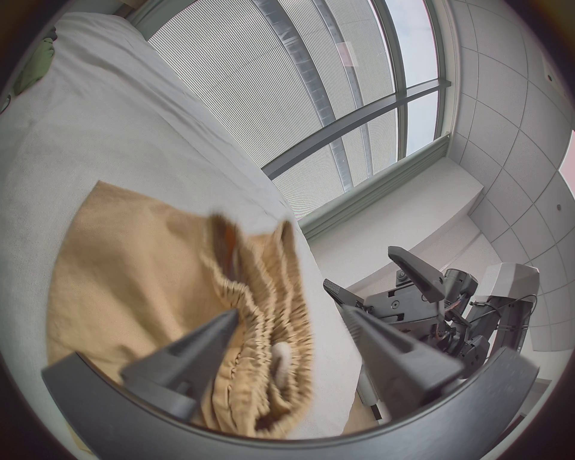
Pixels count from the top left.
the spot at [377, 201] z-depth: 1.905m
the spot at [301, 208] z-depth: 1.753m
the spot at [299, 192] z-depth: 1.576m
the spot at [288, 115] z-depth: 1.060m
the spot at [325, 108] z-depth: 1.085m
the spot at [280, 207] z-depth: 1.010m
